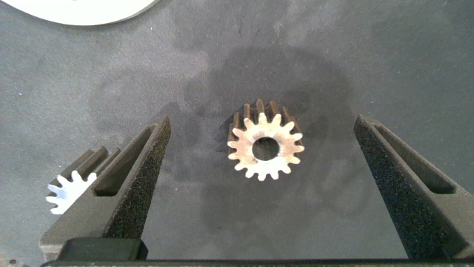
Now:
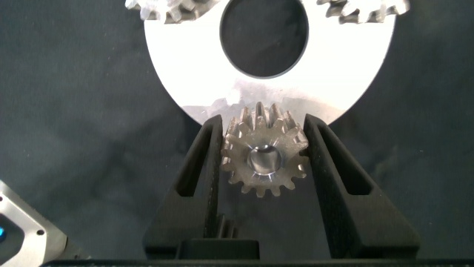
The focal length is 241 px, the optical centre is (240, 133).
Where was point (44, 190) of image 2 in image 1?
out of view
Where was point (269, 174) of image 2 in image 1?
moved
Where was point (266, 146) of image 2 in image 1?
moved
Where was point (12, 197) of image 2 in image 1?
out of view
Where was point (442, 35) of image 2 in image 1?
out of view
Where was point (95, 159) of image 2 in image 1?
out of view
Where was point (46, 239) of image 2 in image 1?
out of view
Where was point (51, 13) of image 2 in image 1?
out of view
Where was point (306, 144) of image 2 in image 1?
on the gripper
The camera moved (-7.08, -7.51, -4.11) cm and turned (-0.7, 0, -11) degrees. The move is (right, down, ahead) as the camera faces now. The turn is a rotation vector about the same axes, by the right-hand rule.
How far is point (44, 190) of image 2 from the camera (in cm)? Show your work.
Match in image 1: out of view, so can't triangulate
Estimated depth ≈ 21.0 cm
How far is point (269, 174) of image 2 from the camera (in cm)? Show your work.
Match in image 1: it moved, so can't triangulate
Estimated depth ≈ 11.0 cm
